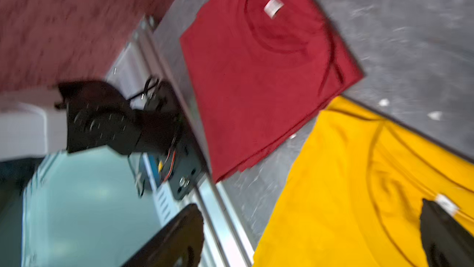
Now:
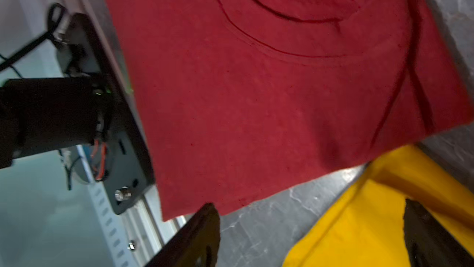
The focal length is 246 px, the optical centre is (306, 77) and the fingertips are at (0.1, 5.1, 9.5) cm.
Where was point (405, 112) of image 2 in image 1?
[332, 80]
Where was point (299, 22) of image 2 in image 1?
[287, 53]
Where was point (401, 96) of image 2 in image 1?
[330, 74]
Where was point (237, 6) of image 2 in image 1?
[259, 53]
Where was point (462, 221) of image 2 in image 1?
[361, 118]
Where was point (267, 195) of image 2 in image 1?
[275, 143]
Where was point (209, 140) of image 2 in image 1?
[244, 122]
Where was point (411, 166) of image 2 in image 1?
[340, 104]
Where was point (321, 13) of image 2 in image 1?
[296, 47]
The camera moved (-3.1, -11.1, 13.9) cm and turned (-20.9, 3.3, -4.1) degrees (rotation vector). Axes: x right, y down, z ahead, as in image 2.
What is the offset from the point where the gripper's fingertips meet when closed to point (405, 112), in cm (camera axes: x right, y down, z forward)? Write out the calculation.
Same point in image 1: (332, 80)
Lens distortion: small
With the camera's turn undone = (332, 80) rotated by (20.9, -3.3, 4.1) degrees = (322, -12)
Disparity in y = -12 - 112 = -124 px
Pixels from centre = -12 - 77 = -89 px
Depth = (focal length * move down - pixels from centre * move ahead) / disparity = (246 * (-11.1) - (-89) * 13.9) / (-124) = (-2730.6 - (-1237.1)) / (-124) = -1493.5 / (-124) = 12.0 cm
Right of the camera = (x - centre x) * depth / focal length = (405 - 306) * 12.0 / 246 = 4.8 cm
Down from the camera = (y - centre y) * depth / focal length = (112 - 77) * 12.0 / 246 = 1.7 cm
From the fingertips = (right, down, depth) - fingertips = (4.8, 1.7, 12.0) - (0.1, 5.1, 9.5) = (4.7, -3.4, 2.5) cm
If I closed now, would that point be between the fingertips? no
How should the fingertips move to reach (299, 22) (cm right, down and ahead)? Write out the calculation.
Same point in image 1: (287, 53)
Lens distortion: small
With the camera's turn undone = (287, 53) rotated by (20.9, -3.3, 4.1) degrees = (275, -48)
Disparity in y = -48 - 22 = -70 px
Pixels from centre = -48 - 77 = -125 px
Depth = (focal length * move down - pixels from centre * move ahead) / disparity = (246 * (-11.1) - (-125) * 13.9) / (-70) = (-2730.6 - (-1737.5)) / (-70) = -993.1 / (-70) = 14.2 cm
Right of the camera ≈ -0.4 cm
Down from the camera ≈ -3.0 cm
From the fingertips = (right, down, depth) - fingertips = (-0.4, -3.0, 14.2) - (0.1, 5.1, 9.5) = (-0.5, -8.1, 4.7) cm
If I closed now, would that point be between the fingertips? no
